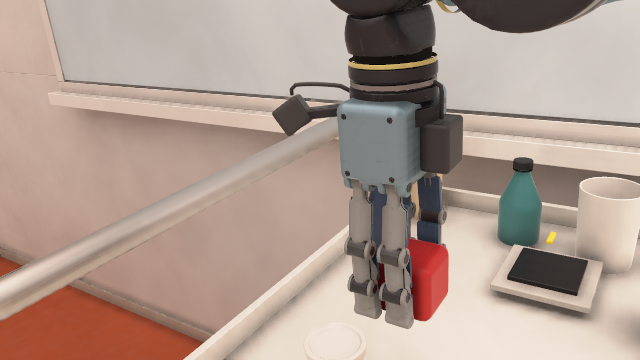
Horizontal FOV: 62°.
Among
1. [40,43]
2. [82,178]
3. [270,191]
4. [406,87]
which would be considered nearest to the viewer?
[406,87]

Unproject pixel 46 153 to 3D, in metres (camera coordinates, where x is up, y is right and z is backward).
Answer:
(0.106, -1.089, -2.117)

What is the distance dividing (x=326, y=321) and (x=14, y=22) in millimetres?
1803

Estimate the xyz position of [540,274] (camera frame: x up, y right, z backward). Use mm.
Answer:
(-130, 304, -733)

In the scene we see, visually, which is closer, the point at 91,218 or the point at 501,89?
the point at 501,89

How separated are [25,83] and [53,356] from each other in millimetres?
1023

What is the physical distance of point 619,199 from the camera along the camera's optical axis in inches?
28.54

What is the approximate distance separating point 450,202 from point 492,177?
165 mm

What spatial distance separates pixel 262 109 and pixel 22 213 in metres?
1.671

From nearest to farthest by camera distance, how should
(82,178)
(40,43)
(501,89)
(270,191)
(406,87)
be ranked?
1. (406,87)
2. (501,89)
3. (270,191)
4. (40,43)
5. (82,178)

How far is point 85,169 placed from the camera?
200.0cm

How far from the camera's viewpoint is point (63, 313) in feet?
7.156

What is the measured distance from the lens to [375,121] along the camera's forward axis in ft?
1.162

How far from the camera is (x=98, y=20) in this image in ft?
5.105

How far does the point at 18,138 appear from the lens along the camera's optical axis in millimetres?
2200

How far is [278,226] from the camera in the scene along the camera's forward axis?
153.7 centimetres

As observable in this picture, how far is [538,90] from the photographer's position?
0.955 metres

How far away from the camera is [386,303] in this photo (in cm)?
41.2

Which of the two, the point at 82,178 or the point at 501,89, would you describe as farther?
the point at 82,178

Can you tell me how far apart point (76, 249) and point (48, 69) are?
1.716 m

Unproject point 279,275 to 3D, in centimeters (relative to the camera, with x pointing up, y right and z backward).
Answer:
(-28.9, -12.3, -160.9)

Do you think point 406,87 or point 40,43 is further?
point 40,43

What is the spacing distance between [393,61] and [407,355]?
1.366ft
